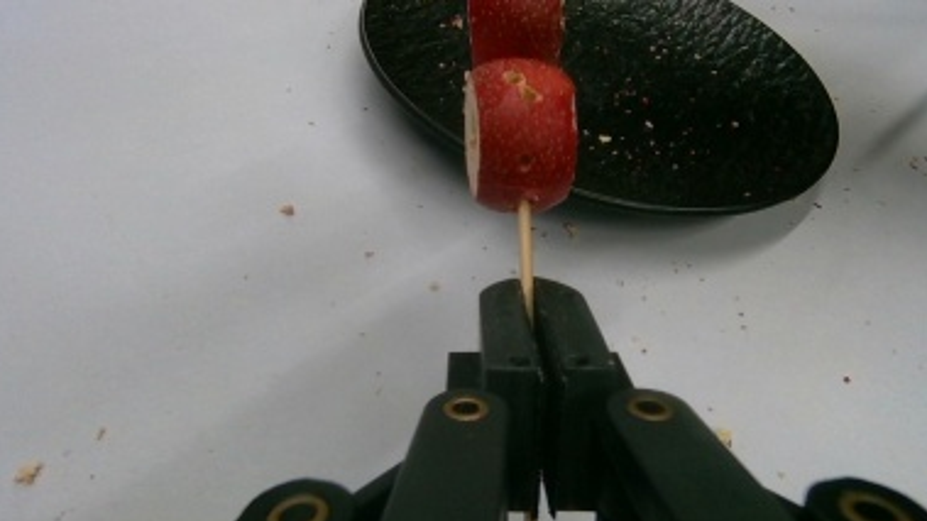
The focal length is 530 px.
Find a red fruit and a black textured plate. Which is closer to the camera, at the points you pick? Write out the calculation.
Red fruit: at (519, 91), depth ≈ 8.7 cm
Black textured plate: at (708, 113), depth ≈ 23.6 cm
Depths: 8.7 < 23.6
Answer: red fruit
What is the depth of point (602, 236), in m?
0.192
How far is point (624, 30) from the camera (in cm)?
27.3
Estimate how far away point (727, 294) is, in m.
0.184
